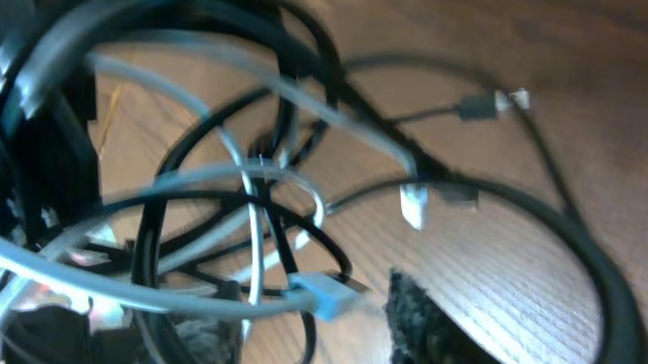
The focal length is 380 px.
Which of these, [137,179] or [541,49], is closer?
[541,49]

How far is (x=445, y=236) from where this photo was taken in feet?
0.763

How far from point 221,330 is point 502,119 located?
7.78 inches

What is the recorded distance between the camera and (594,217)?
7.21 inches

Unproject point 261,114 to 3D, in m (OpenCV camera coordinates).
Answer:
(-0.065, -0.071, 0.396)

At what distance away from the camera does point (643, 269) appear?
0.551 ft

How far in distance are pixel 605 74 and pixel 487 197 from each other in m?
0.081

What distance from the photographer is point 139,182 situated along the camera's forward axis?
2.041ft

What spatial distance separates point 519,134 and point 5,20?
8.77 inches

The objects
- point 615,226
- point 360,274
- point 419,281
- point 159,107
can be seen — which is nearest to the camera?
point 615,226

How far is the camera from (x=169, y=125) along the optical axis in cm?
56.5

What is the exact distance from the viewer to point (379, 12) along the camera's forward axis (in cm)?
30.3

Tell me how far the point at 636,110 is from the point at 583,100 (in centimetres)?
2.2

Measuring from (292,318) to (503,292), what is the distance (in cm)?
17.1

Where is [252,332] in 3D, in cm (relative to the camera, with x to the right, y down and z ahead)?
(-6.6, 13.8, 34.6)

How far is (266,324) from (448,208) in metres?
0.195

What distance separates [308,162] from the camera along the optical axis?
0.331m

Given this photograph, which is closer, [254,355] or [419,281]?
[419,281]

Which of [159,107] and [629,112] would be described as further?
[159,107]

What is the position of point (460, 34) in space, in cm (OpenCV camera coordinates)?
(8.8, -9.5, 24.9)

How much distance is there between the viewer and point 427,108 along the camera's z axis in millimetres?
256

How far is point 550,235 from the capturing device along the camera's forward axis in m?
0.195

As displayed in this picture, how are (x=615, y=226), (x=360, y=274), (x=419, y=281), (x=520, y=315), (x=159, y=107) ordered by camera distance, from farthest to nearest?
(x=159, y=107), (x=360, y=274), (x=419, y=281), (x=520, y=315), (x=615, y=226)
